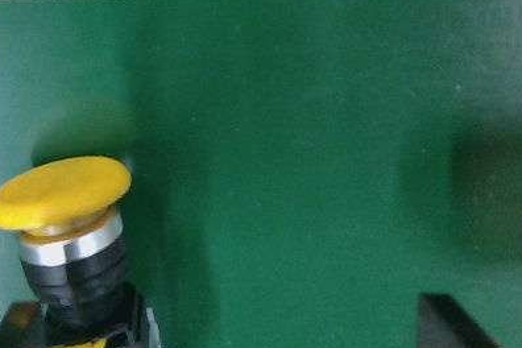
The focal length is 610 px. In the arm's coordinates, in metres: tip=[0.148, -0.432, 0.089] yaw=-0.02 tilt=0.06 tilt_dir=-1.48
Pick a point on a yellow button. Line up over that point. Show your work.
Yellow button: pixel (62, 191)
Going straight down, the gripper lands at: (218, 257)
Error right in the picture ≈ -0.042 m
Error up in the picture ≈ 0.031 m
Picture right, in the arm's axes = (cos(yaw), sin(yaw)) = (cos(-0.02), sin(-0.02)) = (1.000, -0.020)
Picture up, in the arm's axes = (-sin(yaw), cos(yaw)) = (0.020, 1.000)
Move = error right × picture right + error up × picture up = -0.042 × (1.000, -0.020) + 0.031 × (0.020, 1.000) = (-0.041, 0.032) m
Goal = tip + move = (0.148, -0.432) + (-0.041, 0.032) = (0.107, -0.400) m
Distance to move = √((-0.041)² + 0.032²) = 0.052 m
Lined up to begin with (within 0.02 m)? 0.052 ≥ 0.02, so no
